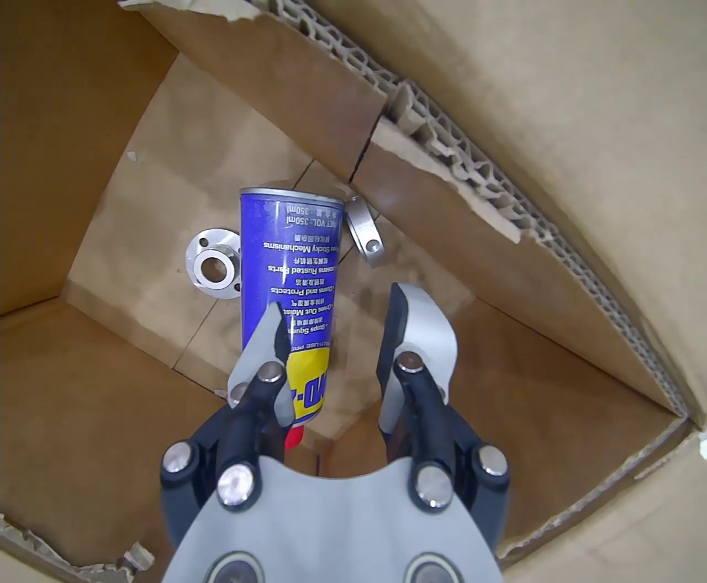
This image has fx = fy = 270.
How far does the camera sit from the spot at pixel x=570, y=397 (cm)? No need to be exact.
Around 13 centimeters

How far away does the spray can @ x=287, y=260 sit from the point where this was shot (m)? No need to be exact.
Around 0.15 meters

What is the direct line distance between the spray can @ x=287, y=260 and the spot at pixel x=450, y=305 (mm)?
Around 151 millimeters

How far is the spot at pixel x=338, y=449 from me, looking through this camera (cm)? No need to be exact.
Around 25 centimeters

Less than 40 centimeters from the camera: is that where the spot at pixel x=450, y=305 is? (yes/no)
Yes

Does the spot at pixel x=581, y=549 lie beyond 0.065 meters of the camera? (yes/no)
Yes

